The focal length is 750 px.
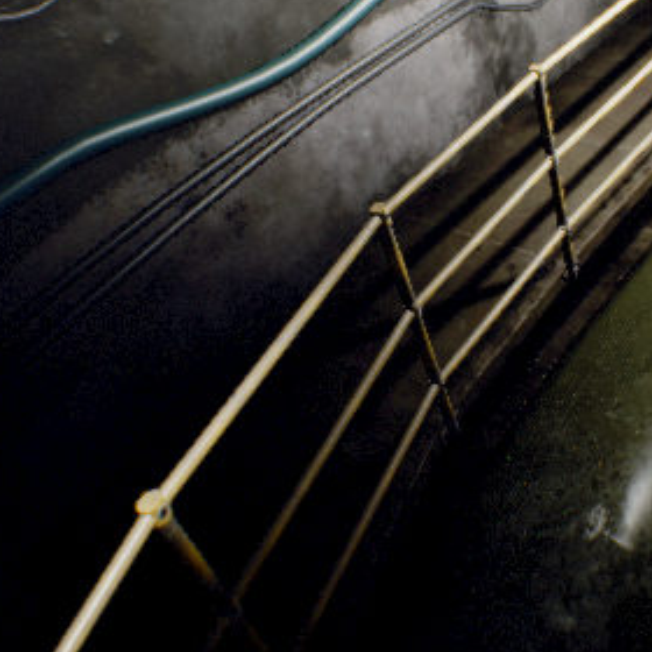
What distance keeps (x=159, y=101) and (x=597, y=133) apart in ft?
10.2

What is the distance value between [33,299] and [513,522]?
8.91 ft

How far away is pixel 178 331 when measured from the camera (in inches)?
160

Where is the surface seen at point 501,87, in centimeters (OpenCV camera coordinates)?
(136, -185, 542)

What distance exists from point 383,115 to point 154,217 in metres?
1.78

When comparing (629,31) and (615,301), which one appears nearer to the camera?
(615,301)

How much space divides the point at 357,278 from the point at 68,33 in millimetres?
2210

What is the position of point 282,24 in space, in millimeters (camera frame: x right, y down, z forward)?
(-230, -1658, 3966)

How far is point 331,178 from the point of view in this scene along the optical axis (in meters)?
4.60

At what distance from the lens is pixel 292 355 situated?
4.40m

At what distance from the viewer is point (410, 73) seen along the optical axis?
4.76m

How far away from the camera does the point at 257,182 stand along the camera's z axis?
4.22 meters

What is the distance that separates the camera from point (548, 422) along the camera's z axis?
4.50 meters

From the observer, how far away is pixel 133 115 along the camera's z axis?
342cm

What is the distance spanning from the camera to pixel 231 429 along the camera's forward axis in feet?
13.5

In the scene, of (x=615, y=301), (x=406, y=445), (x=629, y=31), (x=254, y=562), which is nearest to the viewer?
(x=254, y=562)

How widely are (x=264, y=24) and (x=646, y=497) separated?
331 cm

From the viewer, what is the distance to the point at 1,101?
3.03 metres

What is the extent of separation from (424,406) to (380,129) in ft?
7.01

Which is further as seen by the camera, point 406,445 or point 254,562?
point 406,445

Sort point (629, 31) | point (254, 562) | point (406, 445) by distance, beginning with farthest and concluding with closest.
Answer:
point (629, 31), point (406, 445), point (254, 562)

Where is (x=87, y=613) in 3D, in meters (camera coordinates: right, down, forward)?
(-0.53, 0.65, 2.00)
